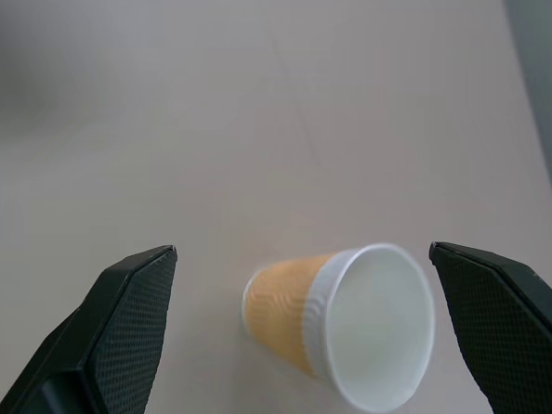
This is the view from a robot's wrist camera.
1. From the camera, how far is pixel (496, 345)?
0.076 m
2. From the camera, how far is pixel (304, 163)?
0.264 m
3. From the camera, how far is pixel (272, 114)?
0.251 m
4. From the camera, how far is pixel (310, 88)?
0.275 m
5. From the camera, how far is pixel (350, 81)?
0.304 m
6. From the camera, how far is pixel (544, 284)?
0.072 m
